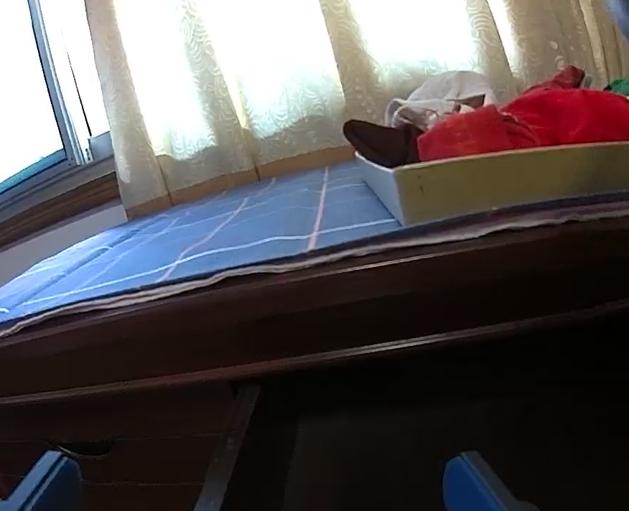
Operator: Tell me if the spot at x=261, y=369 is beyond 50cm from the camera. (Y/N)
Robot: N
Operator: The spot at x=21, y=377 — depth (centimeters)?
Robot: 23.8cm
Operator: Not the pixel distance, the real one: how far is the spot at x=522, y=296 from the spot at x=78, y=436 (centimeters)?
Robot: 33.2cm
Operator: Say which is nearer to the lens: the spot at x=333, y=451 or the spot at x=522, y=296.
Robot: the spot at x=522, y=296
Operator: Give an estimate of the distance between the spot at x=21, y=377 and the spot at x=110, y=19. Use centimeters.
Robot: 71.6cm
